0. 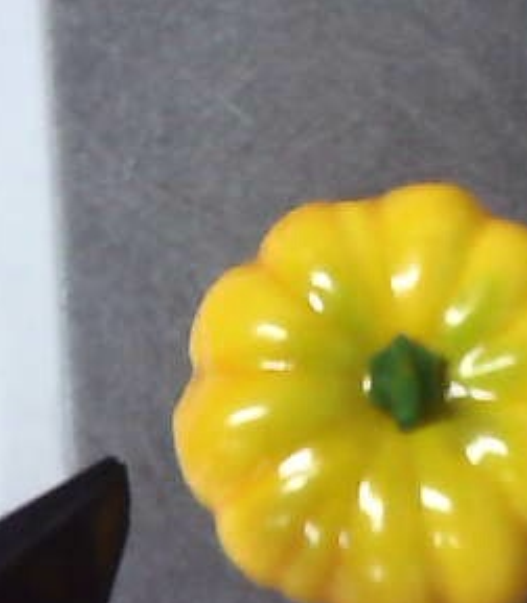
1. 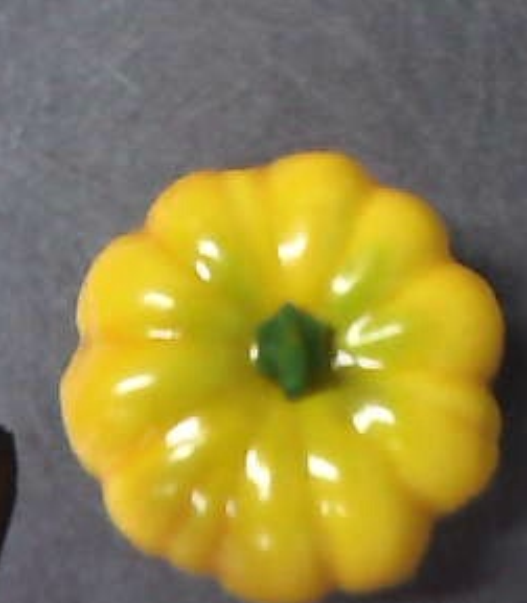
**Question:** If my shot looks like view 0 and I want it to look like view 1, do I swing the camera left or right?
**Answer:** Right.

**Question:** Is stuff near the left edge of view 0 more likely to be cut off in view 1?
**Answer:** Yes.

